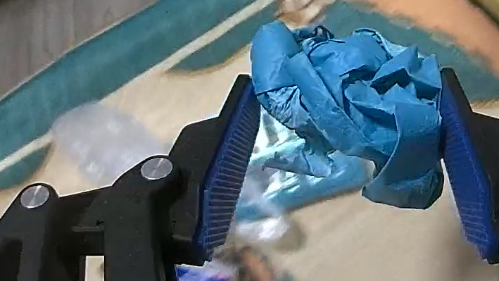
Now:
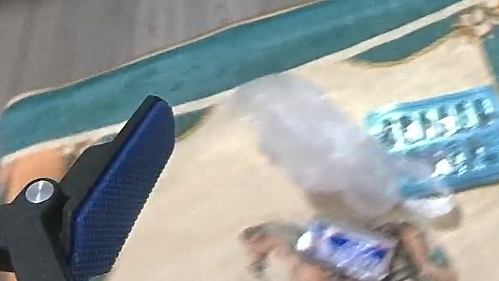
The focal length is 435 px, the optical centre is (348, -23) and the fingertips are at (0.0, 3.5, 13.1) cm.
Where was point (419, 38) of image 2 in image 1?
[239, 34]
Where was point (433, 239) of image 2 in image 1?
[278, 263]
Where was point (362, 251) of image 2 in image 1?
out of view
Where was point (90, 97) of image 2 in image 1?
out of view
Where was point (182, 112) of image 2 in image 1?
[28, 153]
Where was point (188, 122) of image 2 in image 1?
[36, 162]
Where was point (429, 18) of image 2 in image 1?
[249, 9]
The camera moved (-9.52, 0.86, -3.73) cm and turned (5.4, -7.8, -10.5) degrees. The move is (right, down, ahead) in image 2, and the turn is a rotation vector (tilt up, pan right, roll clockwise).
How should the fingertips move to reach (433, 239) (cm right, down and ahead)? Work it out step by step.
In image 1: (278, 263)
Lens distortion: too large to triangulate
Depth ≈ 23.0 cm
Right of the camera ≈ 5.2 cm
Down from the camera ≈ 16.2 cm
From the fingertips = (right, down, depth) - fingertips = (5.2, 16.2, 23.0) - (0.0, 3.5, 13.1) = (5.2, 12.7, 9.9) cm
Would closing now pinch that exact spot? no
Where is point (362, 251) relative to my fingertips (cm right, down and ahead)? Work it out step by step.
In image 1: out of view, so can't triangulate
Depth ≈ 22.0 cm
Right of the camera ≈ 0.8 cm
Down from the camera ≈ 16.2 cm
From the fingertips = (right, down, depth) - fingertips = (0.8, 16.2, 22.0) - (0.0, 3.5, 13.1) = (0.8, 12.7, 8.9) cm
Would closing now pinch that exact spot? no
